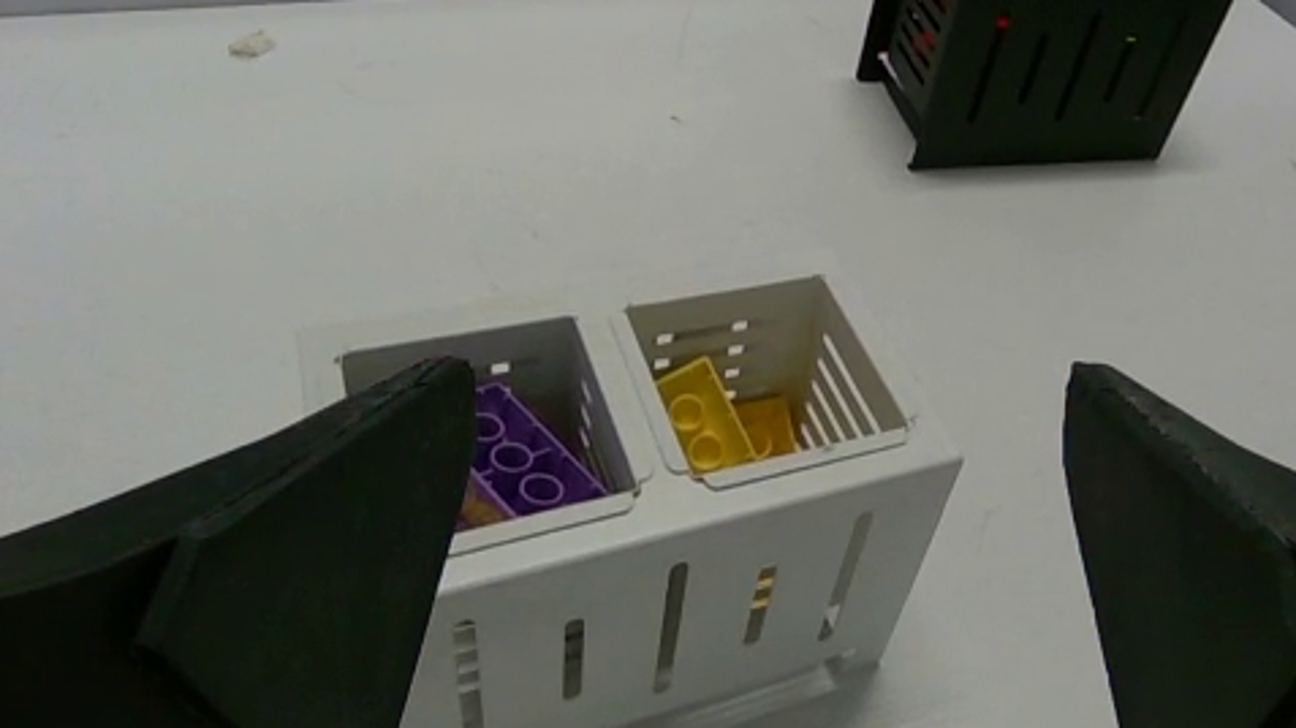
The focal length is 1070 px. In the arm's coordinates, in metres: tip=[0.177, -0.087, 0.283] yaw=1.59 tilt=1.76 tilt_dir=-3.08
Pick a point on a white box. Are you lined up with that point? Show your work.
White box: at (675, 590)
Going straight down, the gripper lands: below the picture
Gap right in the picture ≈ -0.001 m
Gap up in the picture ≈ 0.080 m
Picture right, in the arm's axes = (cos(yaw), sin(yaw)) = (cos(1.59), sin(1.59)) = (-0.019, 1.000)
Picture up, in the arm's axes = (-sin(yaw), cos(yaw)) = (-1.000, -0.019)
Move = gap right × picture right + gap up × picture up = -0.001 × (-0.019, 1.000) + 0.080 × (-1.000, -0.019) = (-0.080, -0.003) m
New position = tip + move = (0.177, -0.087) + (-0.080, -0.003) = (0.097, -0.090) m
Distance to move = √((-0.080)² + (-0.003)²) = 0.080 m
Lined up (within 0.02 m)? 0.080 ≥ 0.02, so no
